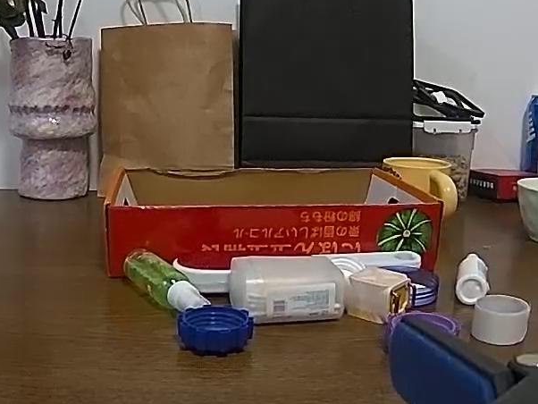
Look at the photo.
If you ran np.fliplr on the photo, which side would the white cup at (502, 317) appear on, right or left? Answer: left
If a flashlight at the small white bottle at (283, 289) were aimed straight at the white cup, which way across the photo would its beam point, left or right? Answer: right
